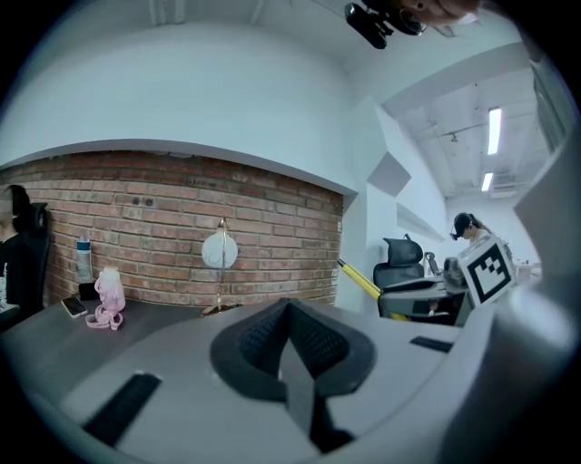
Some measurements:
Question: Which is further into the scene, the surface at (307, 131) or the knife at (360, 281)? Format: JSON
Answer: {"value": "surface at (307, 131)"}

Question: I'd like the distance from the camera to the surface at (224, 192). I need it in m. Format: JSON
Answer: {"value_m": 0.571}

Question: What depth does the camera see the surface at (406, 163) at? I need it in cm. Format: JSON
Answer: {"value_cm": 72.1}

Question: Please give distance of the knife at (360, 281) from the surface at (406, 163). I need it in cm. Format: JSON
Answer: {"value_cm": 101.8}

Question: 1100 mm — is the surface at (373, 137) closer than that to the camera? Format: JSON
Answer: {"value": true}

